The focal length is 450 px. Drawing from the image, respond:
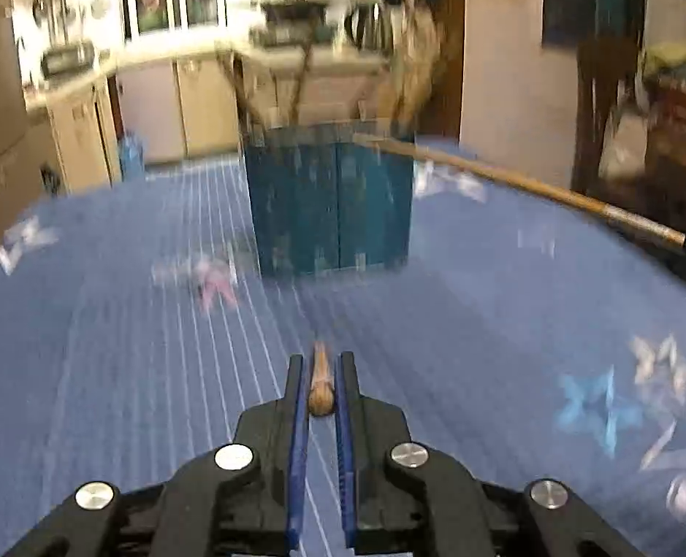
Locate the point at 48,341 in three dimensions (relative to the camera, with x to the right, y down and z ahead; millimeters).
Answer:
(-261, 58, 335)

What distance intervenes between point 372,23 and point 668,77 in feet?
4.378

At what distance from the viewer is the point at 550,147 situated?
162.1 centimetres

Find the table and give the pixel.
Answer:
[100,363]

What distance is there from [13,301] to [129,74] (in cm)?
263.3

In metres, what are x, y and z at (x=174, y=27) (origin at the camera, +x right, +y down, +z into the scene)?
(-1.251, -1.882, 2.811)

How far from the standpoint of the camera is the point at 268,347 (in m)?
0.337

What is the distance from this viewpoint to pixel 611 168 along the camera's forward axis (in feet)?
5.101

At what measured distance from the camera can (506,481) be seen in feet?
0.764

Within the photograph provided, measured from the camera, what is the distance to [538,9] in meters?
1.285

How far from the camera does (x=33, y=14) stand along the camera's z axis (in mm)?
1980

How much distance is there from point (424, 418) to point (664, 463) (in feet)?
0.570

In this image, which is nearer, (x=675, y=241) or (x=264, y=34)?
(x=675, y=241)

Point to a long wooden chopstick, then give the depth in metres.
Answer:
(319, 390), 0.112 metres

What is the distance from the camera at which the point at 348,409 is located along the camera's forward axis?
0.301 feet

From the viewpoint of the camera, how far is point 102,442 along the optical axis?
10.01 inches

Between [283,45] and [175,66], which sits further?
[175,66]

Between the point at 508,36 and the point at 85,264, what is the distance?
146.5 centimetres

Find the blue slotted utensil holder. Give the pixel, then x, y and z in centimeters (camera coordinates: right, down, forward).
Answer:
[329, 205], at (-1.2, -6.2, 37.7)

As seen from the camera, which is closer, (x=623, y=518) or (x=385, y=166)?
(x=623, y=518)
